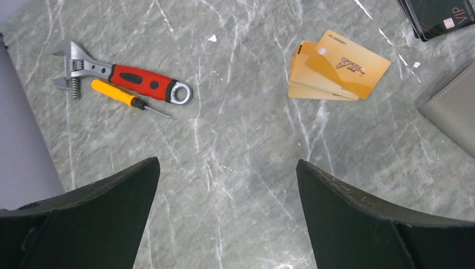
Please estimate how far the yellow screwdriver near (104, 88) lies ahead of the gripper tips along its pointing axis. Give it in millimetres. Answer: 200
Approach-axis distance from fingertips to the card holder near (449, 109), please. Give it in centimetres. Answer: 11.0
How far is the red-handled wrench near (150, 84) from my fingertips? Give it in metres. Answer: 0.244
